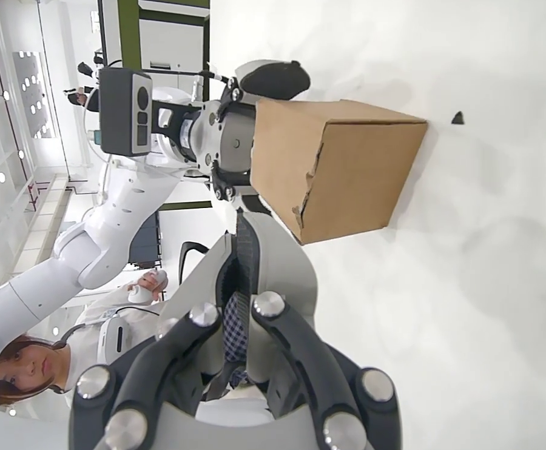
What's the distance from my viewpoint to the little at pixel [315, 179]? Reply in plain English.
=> Somewhere near 17.1 centimeters.
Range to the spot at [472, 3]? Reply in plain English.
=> 15.3 centimeters.
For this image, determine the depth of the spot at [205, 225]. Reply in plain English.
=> Approximately 332.1 centimeters.
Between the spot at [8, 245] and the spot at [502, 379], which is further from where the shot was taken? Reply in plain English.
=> Looks like the spot at [8, 245].
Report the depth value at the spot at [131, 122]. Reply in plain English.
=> 21.8 centimeters.
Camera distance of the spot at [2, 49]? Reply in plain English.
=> Somewhere near 476.5 centimeters.
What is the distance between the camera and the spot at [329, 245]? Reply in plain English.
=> 30.8 centimeters, roughly.
